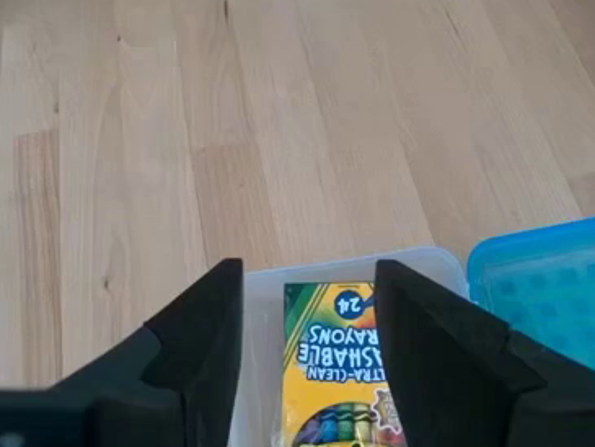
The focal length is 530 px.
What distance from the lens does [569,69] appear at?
0.383m

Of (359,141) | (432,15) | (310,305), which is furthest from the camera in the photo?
(432,15)

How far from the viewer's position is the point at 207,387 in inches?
2.89

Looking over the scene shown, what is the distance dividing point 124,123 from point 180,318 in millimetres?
327

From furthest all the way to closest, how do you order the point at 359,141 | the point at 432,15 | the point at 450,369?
the point at 432,15 > the point at 359,141 > the point at 450,369

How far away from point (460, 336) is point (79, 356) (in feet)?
0.941

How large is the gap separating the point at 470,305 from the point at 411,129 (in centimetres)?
29.3

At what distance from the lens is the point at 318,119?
37.1 cm

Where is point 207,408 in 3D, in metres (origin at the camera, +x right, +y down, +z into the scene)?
(-0.013, 0.026, 0.074)

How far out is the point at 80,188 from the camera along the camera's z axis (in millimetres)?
354

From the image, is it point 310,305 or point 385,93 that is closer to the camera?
point 310,305

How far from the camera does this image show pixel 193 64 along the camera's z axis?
1.292 ft

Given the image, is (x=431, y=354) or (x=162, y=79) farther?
(x=162, y=79)

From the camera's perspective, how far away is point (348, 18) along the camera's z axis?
1.337ft

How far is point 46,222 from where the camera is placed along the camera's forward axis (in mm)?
345

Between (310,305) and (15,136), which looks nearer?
(310,305)

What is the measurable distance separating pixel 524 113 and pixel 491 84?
0.031 metres

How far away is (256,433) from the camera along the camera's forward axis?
11.25 inches

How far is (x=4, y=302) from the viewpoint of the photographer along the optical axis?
32.3 centimetres

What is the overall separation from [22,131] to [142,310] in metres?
0.173

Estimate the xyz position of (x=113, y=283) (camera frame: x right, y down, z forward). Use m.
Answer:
(-0.117, 0.038, 0.327)

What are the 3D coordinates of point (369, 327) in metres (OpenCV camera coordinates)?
(0.036, 0.053, 0.277)

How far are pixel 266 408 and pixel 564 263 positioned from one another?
0.629 feet
